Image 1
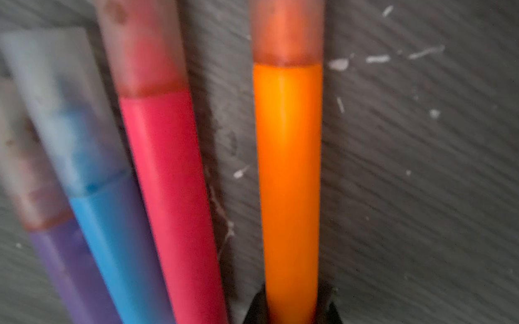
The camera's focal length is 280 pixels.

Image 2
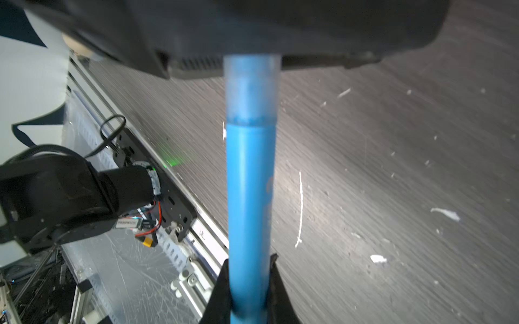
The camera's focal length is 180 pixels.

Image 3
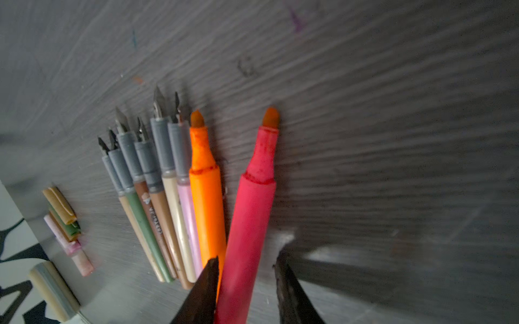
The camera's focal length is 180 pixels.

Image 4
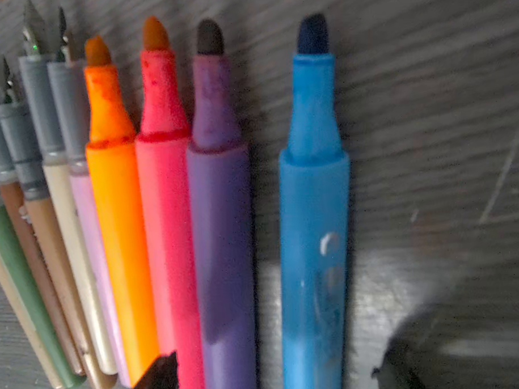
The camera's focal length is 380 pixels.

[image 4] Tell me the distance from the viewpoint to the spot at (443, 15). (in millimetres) 65 mm
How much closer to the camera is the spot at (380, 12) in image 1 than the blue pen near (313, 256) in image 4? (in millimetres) 28 mm
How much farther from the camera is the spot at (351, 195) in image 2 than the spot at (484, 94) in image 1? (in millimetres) 103 mm
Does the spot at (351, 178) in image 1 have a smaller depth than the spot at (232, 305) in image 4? Yep
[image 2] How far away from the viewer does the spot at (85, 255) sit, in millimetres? 497 mm
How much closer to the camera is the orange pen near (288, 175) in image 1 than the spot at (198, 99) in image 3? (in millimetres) 24 mm
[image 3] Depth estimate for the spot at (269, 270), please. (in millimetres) 102 mm
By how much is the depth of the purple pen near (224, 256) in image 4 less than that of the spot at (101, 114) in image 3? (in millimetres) 37 mm
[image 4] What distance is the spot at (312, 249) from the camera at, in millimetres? 84 mm
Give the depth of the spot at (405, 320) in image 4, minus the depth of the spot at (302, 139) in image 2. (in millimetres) -84 mm
